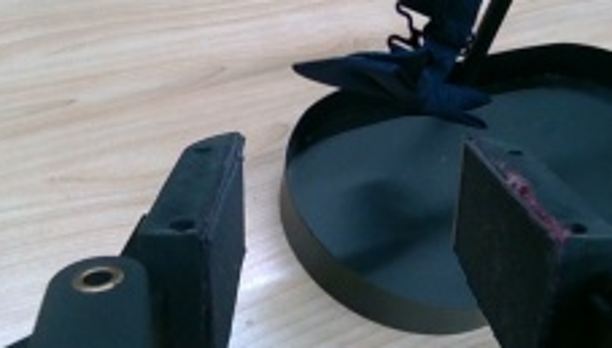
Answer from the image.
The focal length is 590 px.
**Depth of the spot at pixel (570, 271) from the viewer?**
About 73 millimeters.

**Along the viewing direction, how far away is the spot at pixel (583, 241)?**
It's about 72 millimeters away.

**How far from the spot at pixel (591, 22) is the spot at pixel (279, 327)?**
Close to 391 millimeters.

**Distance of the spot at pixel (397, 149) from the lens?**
361 millimeters.

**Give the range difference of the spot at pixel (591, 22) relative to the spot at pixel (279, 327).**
215 millimeters farther.

